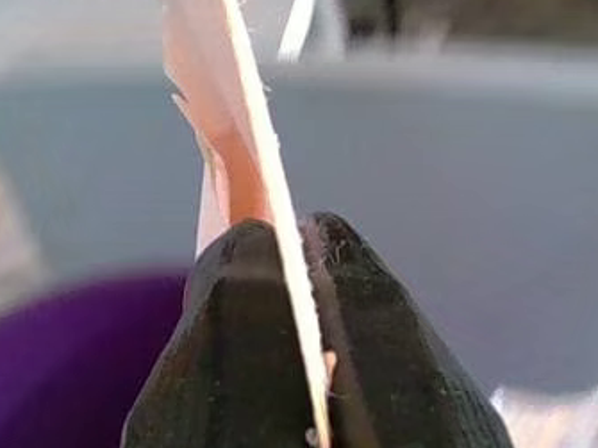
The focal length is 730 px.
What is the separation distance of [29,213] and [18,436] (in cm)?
15.6

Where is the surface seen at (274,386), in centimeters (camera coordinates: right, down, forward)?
(-0.2, 1.3, 6.1)

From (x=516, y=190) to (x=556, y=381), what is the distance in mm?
133

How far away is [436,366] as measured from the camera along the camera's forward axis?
66mm

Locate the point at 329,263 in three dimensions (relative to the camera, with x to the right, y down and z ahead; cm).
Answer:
(0.3, 0.4, 7.6)

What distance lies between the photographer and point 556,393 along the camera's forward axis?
43.3cm

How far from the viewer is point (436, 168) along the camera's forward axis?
1.168ft

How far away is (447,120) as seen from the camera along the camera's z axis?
1.112 feet

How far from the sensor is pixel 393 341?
67 mm

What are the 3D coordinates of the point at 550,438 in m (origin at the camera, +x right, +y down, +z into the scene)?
(0.296, 0.254, 0.910)

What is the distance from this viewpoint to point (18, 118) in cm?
41.0

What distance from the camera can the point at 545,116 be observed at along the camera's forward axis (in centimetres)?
32.8

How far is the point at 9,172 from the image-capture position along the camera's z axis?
439 mm

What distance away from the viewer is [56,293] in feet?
1.061
